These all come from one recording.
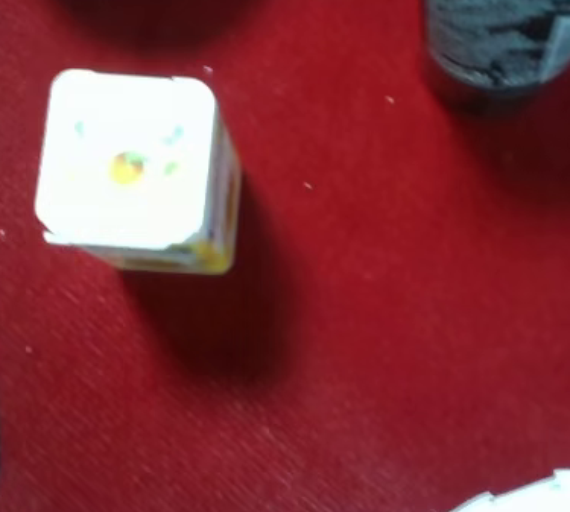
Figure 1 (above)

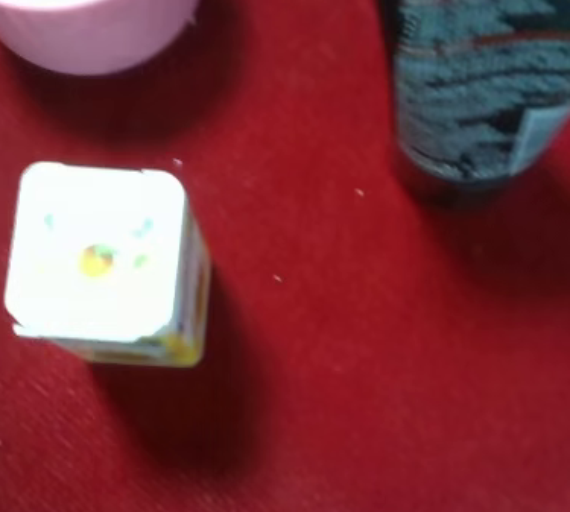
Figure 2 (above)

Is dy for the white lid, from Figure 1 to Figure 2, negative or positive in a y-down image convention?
Positive.
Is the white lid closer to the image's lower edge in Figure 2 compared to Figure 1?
Yes.
